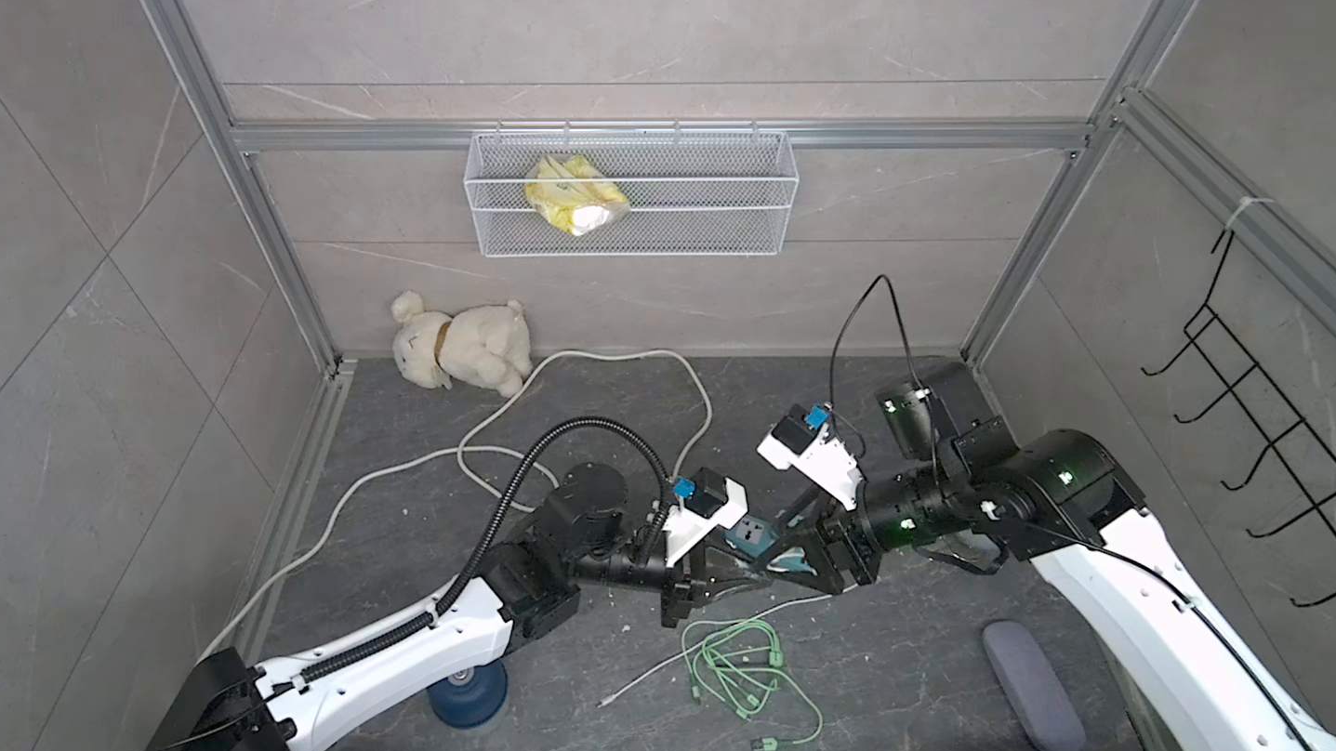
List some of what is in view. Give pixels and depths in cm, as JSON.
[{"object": "black wire hook rack", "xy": [1285, 433], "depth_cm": 68.7}, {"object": "yellow packet in basket", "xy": [568, 189], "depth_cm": 87.1}, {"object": "white plush teddy bear", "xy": [485, 345], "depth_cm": 111.2}]
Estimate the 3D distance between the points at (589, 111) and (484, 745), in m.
0.833
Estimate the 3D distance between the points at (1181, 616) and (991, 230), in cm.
82.1
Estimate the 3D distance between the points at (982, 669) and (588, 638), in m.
0.512
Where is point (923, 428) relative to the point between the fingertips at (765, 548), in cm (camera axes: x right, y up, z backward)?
9.2, 11.5, 12.3
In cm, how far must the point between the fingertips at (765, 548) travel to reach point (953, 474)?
19.8
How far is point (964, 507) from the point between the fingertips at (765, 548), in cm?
19.8
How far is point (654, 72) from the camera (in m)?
0.885
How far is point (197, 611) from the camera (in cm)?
90.0
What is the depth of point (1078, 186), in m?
0.979
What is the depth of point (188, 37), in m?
0.832
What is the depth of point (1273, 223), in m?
0.687
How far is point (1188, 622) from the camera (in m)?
0.405
